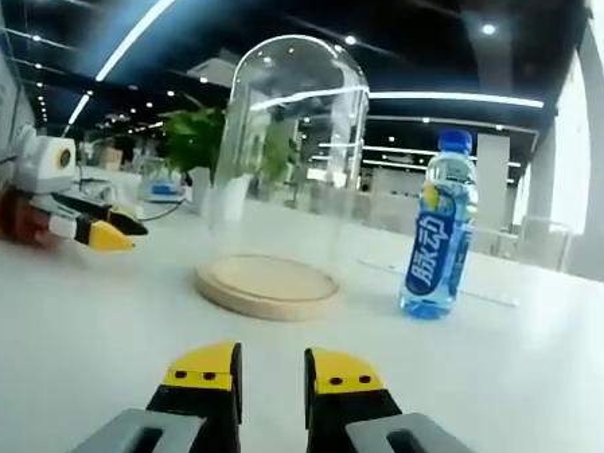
- Give the depth of the spot at pixel <293, 407> relative to the camera.
- ~13 cm
- What is the distance between the spot at pixel <43, 209> and the spot at pixel <293, 407>, measured point to point?
- ~29 cm
- What's the z-distance of the spot at pixel <137, 4> from the camera?
- ~209 cm
- How far off is the spot at pixel <341, 30> from the spot at pixel <80, 19>?
- ~340 cm
- Along the viewing direction, how far away is the spot at pixel <506, 137>?
- ~369 cm
- Work out how far the spot at pixel <80, 19> is from the camera's viewpoint.
- ~207 cm
- how far apart the spot at pixel <506, 137> and the spot at pixel <439, 73>
- ~179 cm
- What's the extra depth of the spot at pixel <341, 30> beyond the spot at pixel <43, 209>?
- ~250 cm
